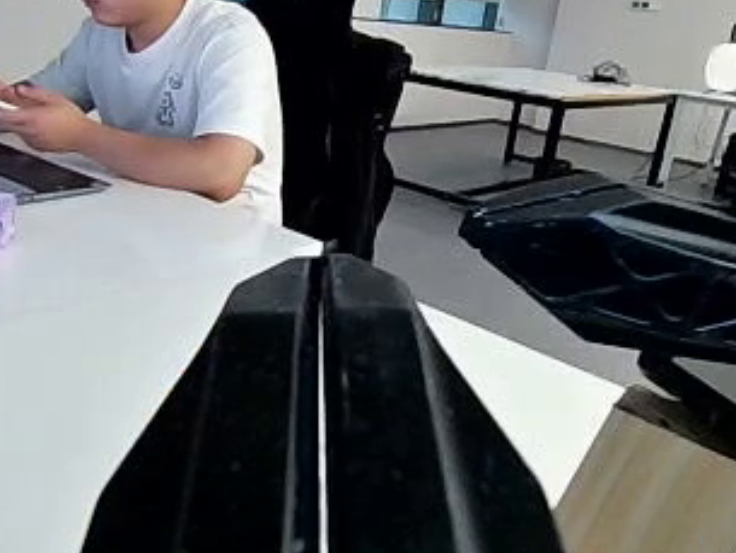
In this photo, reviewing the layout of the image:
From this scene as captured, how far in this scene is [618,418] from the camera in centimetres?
22.3

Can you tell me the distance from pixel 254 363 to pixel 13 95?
1139mm

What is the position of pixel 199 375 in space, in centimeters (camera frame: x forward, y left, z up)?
(6.8, 1.6, -0.9)

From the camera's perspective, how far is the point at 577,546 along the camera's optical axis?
0.24 metres

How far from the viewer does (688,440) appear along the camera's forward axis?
0.21 metres

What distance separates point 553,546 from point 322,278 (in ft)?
0.13

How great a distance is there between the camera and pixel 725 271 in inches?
6.59

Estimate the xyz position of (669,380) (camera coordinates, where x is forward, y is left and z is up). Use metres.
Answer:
(0.209, -0.081, -0.027)

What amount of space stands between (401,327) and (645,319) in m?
0.11

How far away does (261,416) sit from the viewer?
6.4cm

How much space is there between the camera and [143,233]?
861mm

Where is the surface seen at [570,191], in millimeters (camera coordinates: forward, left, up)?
(173, -46, 20)

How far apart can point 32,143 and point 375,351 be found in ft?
3.71

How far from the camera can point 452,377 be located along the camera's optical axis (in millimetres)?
71

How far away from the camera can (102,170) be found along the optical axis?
3.520 ft

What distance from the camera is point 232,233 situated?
0.92 meters
